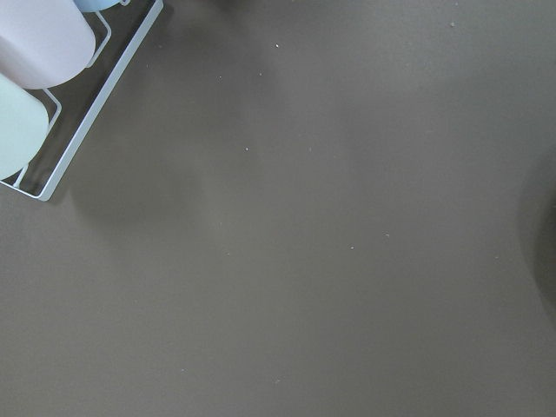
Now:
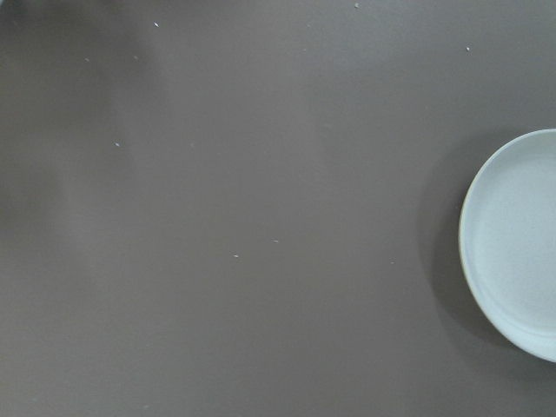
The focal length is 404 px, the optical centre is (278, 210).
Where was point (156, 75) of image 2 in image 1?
[278, 88]
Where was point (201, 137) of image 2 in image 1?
[317, 141]
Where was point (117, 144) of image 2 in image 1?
[247, 148]
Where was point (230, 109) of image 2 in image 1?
[342, 117]
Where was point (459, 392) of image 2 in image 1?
out of view
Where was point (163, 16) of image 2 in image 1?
[283, 38]
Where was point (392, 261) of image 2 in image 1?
[494, 254]
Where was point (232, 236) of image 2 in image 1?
[347, 229]
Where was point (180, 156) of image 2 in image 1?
[300, 158]
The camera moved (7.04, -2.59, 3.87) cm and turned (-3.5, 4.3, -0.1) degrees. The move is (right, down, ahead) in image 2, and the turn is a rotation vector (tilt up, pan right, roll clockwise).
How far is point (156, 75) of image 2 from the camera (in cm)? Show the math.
Match in image 1: (278, 88)
Lens distortion: small
Corrected for the turn = (278, 88) rotated by (3.5, -4.3, 0.1) degrees = (248, 60)
Shift in x = 248 - 156 = 92 px
Pixels from centre = 248 - 278 = -30 px
Depth = (focal length * move right - pixels from centre * move ahead) / shift = (404 * 7.04 - (-30) * 3.87) / 92 = (2844.16 - (-116.1)) / 92 = 2960.26 / 92 = 32.2 cm
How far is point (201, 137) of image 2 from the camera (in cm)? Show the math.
Match in image 1: (317, 141)
Lens distortion: small
Corrected for the turn = (317, 141) rotated by (3.5, -4.3, 0.1) degrees = (287, 116)
Shift in x = 287 - 201 = 86 px
Pixels from centre = 287 - 278 = 9 px
Depth = (focal length * move right - pixels from centre * move ahead) / shift = (404 * 7.04 - 9 * 3.87) / 86 = (2844.16 - 34.83) / 86 = 2809.33 / 86 = 32.7 cm
